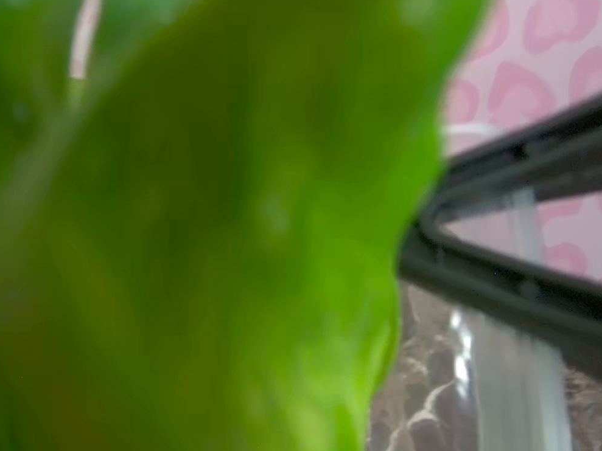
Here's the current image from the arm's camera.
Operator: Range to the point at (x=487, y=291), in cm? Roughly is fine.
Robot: 9cm.
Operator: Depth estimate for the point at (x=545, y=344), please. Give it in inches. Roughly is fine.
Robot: 4in.
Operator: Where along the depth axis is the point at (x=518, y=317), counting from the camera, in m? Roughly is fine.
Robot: 0.09m.
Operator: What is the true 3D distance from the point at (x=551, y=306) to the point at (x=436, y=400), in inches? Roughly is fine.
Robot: 13in.
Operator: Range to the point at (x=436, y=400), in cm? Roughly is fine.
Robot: 38cm.
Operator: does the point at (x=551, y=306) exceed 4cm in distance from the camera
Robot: Yes.
